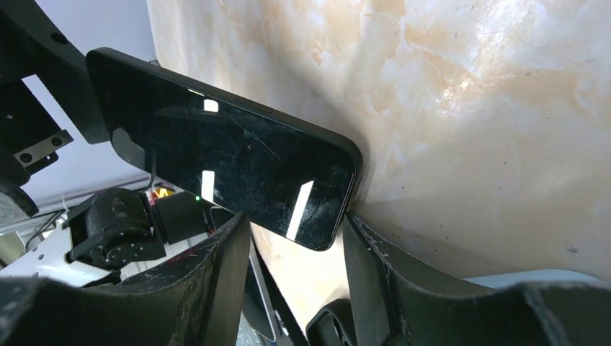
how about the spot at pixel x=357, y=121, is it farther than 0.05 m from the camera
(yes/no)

yes

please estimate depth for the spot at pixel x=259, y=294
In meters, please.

roughly 0.31 m

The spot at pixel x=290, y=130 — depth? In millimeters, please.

roughly 131 mm

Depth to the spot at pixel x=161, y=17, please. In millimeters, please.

roughly 383 mm

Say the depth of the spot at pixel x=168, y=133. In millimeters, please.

roughly 162 mm

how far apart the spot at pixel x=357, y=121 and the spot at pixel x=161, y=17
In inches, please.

roughly 15 in

